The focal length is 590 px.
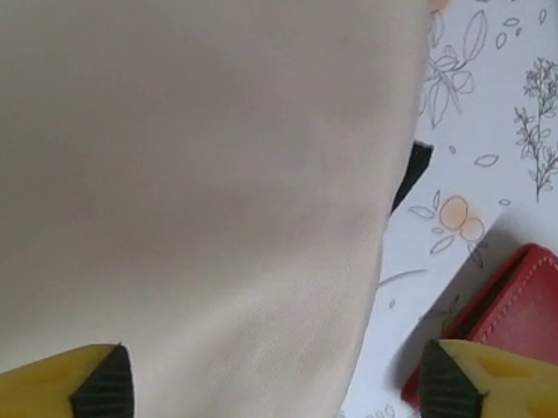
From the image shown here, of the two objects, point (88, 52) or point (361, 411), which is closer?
point (88, 52)

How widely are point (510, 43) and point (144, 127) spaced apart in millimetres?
153

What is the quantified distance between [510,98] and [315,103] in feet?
0.370

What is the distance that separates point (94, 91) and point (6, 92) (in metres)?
0.023

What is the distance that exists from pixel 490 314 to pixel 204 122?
12.5cm

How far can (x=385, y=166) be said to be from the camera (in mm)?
150

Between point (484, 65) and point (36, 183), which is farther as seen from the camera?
point (484, 65)

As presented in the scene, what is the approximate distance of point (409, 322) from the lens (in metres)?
0.222

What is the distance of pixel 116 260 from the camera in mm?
145

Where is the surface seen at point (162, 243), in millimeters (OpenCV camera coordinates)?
(-29, 8, 145)

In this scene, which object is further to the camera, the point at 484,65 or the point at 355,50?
the point at 484,65

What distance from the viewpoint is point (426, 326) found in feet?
0.733

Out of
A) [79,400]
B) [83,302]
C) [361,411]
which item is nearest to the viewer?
[79,400]

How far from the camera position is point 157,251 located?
5.72 inches

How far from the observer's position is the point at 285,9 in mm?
154

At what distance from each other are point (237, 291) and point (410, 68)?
0.248ft

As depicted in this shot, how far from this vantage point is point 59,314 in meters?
0.143

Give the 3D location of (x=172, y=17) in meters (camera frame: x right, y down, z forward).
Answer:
(-0.028, -0.051, 0.151)

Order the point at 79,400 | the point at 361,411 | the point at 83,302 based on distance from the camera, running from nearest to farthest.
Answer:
1. the point at 79,400
2. the point at 83,302
3. the point at 361,411

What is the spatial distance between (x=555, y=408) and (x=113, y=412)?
0.193 feet

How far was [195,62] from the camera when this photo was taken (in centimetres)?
15.0

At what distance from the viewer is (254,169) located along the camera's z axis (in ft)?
0.483

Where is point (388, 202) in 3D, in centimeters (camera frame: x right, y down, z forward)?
(2.8, -0.2, 15.1)
